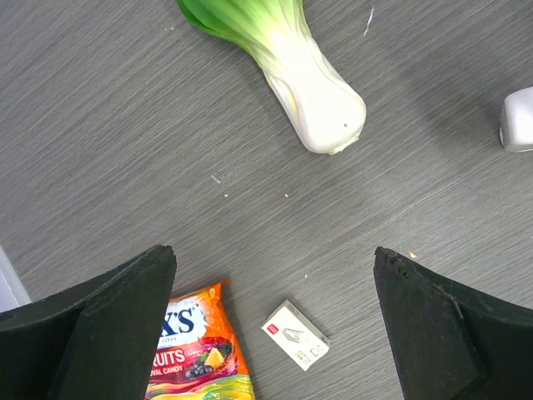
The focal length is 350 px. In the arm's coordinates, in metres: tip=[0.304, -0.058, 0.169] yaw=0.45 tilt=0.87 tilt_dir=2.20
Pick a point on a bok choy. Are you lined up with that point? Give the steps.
Bok choy: at (326, 111)
Spot straight below the gripper: (311, 229)
Offset right in the picture ≈ 0.016 m
Offset up in the picture ≈ 0.086 m
Picture right, in the arm's axes = (cos(yaw), sin(yaw)) = (cos(0.45), sin(0.45)) = (0.900, 0.435)
Picture up, in the arm's axes = (-sin(yaw), cos(yaw)) = (-0.435, 0.900)
Move = offset right × picture right + offset up × picture up = 0.016 × (0.900, 0.435) + 0.086 × (-0.435, 0.900) = (-0.023, 0.084) m
Goal = tip + move = (0.304, -0.058) + (-0.023, 0.084) = (0.281, 0.026) m
Distance to move = √((-0.023)² + 0.084²) = 0.087 m
Lined up (within 0.02 m)? 0.087 ≥ 0.02, so no
